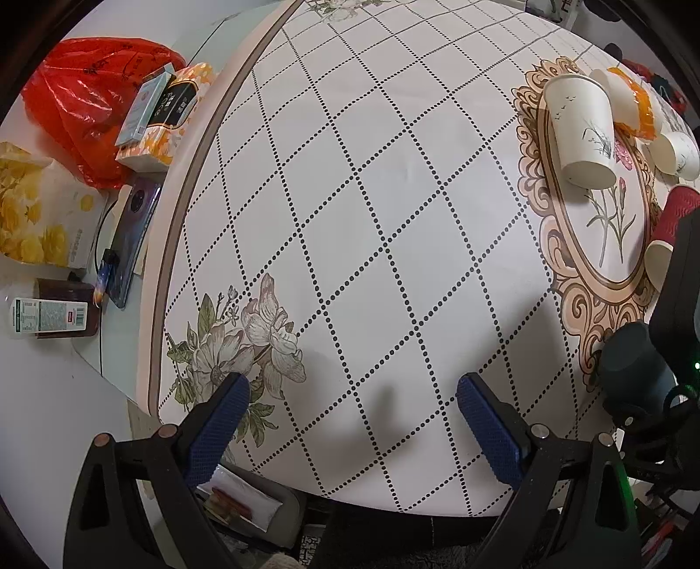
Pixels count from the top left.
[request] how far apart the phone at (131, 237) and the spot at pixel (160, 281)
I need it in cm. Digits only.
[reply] 8.2
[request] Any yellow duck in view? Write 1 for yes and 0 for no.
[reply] 0
